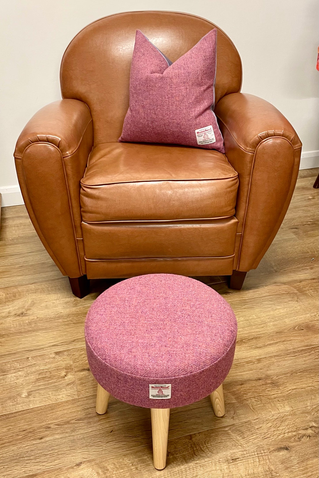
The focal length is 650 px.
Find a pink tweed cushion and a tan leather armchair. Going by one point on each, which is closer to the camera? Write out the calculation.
Pink tweed cushion: at (159, 340), depth ≈ 163.1 cm
Tan leather armchair: at (153, 181), depth ≈ 201.5 cm
Compare the depths: 163.1 < 201.5
Closer to the camera: pink tweed cushion
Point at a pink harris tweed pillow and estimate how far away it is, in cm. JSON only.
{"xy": [173, 96], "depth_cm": 216.2}
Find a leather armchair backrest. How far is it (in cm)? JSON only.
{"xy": [113, 61], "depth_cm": 234.6}
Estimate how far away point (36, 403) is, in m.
1.875
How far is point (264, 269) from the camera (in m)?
2.392
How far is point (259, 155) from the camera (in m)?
1.992
